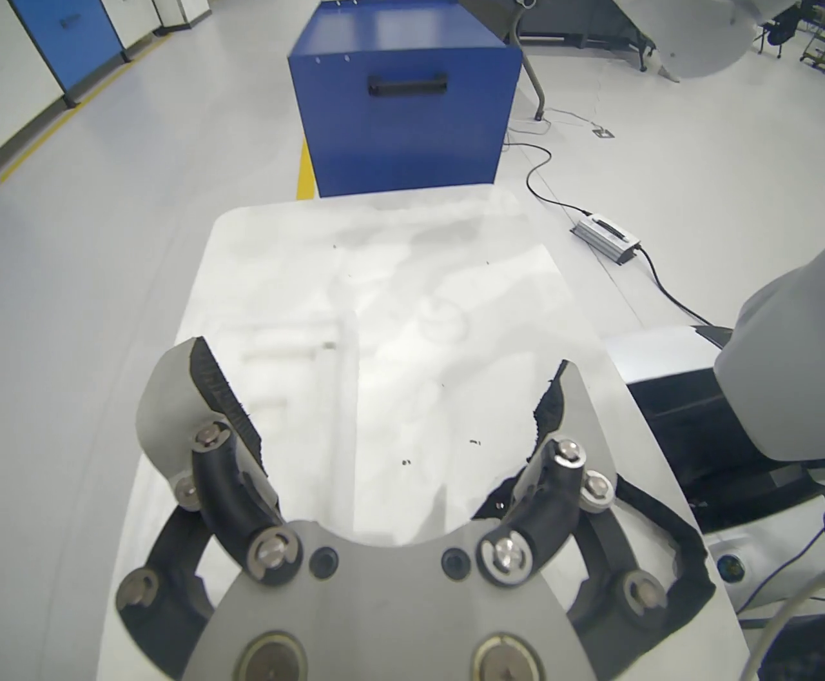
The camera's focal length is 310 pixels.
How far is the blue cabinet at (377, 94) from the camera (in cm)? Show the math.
Physical span: about 39.9 cm
Endpoints: (298, 101), (515, 82)
Span in the image = sqrt((515 - 298)^2 + (101 - 82)^2) = 218 px
Distance from the camera = focal length * physical span / span in the image = 310 * 39.9 / 218 = 56.7 cm
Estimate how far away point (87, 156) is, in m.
2.035
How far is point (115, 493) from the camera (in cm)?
88.1
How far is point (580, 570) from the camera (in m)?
0.276
